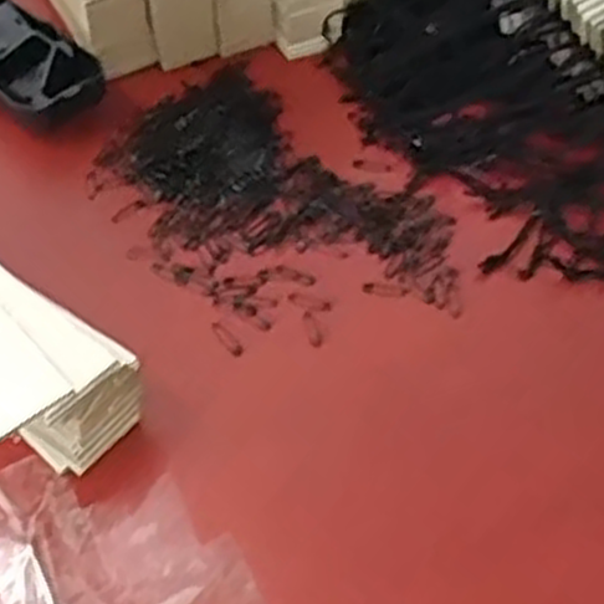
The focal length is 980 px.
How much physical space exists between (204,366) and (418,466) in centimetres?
9.3

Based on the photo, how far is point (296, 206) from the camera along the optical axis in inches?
17.77

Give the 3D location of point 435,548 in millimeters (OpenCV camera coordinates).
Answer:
(47, 88, 356)

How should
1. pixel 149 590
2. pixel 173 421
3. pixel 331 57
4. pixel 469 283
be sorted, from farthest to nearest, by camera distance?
pixel 331 57
pixel 469 283
pixel 173 421
pixel 149 590

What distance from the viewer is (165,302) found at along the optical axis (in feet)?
1.364

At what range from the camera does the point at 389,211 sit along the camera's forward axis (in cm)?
44.9

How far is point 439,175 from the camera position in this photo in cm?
46.3

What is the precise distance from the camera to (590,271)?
42.1cm

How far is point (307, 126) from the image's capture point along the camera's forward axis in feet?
1.603

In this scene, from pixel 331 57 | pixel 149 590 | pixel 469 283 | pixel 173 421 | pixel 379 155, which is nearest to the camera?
pixel 149 590

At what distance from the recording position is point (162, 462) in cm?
36.6

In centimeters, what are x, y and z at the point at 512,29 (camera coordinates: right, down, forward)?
(10.8, -14.0, 50.4)

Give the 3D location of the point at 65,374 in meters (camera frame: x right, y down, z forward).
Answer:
(-0.081, 0.025, 0.331)

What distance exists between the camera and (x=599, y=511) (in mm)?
370

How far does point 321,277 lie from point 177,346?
0.070 meters

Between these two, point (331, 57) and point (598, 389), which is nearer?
point (598, 389)

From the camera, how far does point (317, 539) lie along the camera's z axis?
35.2cm

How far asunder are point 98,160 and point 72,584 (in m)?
0.218

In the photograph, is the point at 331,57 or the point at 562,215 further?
the point at 331,57

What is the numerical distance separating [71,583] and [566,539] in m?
0.175

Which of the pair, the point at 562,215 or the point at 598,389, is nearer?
the point at 598,389

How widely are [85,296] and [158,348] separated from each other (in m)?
0.046

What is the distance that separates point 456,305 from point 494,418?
0.051m
